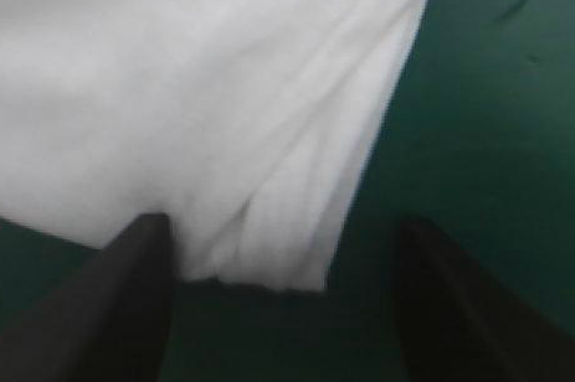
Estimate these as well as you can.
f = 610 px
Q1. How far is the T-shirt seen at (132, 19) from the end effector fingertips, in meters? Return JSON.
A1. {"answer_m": 0.056}

